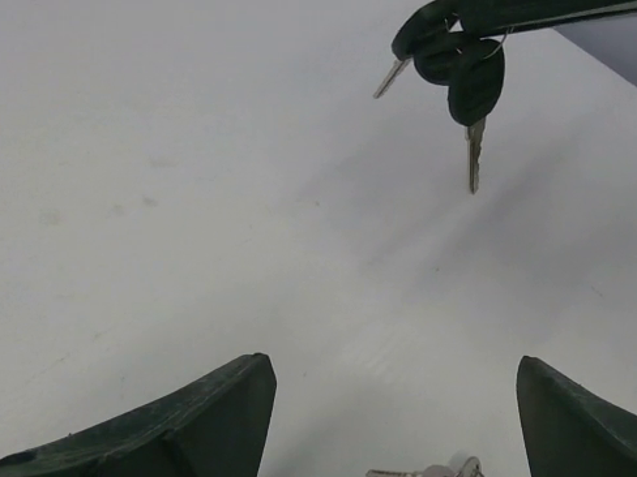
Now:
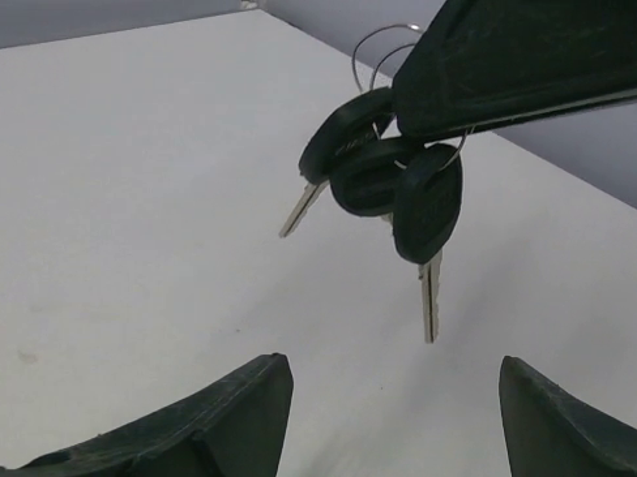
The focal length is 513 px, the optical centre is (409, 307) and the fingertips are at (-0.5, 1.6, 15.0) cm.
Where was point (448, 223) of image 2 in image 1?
[490, 99]
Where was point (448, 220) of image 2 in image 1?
[490, 97]
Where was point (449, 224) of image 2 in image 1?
[491, 100]
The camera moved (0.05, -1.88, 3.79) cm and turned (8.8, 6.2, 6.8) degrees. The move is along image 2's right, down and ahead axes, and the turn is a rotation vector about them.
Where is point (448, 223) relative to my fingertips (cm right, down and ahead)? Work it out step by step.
In image 1: (490, 99)
Lens distortion: small
Corrected for the turn = (490, 99) rotated by (-8.8, -6.2, -6.8) degrees = (412, 183)
Shift in y = 183 − 223 = -40 px
Pixels from centre = 183 − 307 = -124 px
Depth = (focal length × move down − pixels from centre × move ahead) / shift = (513 × (-1.88) − (-124) × 3.79) / (-40) = (-964.44 − (-469.96)) / (-40) = -494.48 / (-40) = 12.4 cm
Right of the camera = (x − centre x) × depth / focal length = (448 − 409) × 12.4 / 513 = 0.9 cm
Down from the camera = (y − centre y) × depth / focal length = (223 − 307) × 12.4 / 513 = -2.0 cm
Offset = (right, down, depth) − fingertips = (0.9, -2.0, 12.4) − (-0.5, 1.6, 15.0) = (1.4, -3.6, -2.6) cm
Is that point where the fingertips would close? no
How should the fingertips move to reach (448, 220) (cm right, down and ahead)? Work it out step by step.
In image 1: (490, 97)
Lens distortion: small
Corrected for the turn = (490, 97) rotated by (-8.8, -6.2, -6.8) degrees = (412, 181)
Shift in y = 181 − 220 = -39 px
Pixels from centre = 181 − 307 = -126 px
Depth = (focal length × move down − pixels from centre × move ahead) / shift = (513 × (-1.88) − (-126) × 3.79) / (-39) = (-964.44 − (-477.54)) / (-39) = -486.9 / (-39) = 12.5 cm
Right of the camera = (x − centre x) × depth / focal length = (448 − 409) × 12.5 / 513 = 1.0 cm
Down from the camera = (y − centre y) × depth / focal length = (220 − 307) × 12.5 / 513 = -2.1 cm
Offset = (right, down, depth) − fingertips = (1.0, -2.1, 12.5) − (-0.5, 1.6, 15.0) = (1.5, -3.7, -2.5) cm
Is that point where the fingertips would close? no
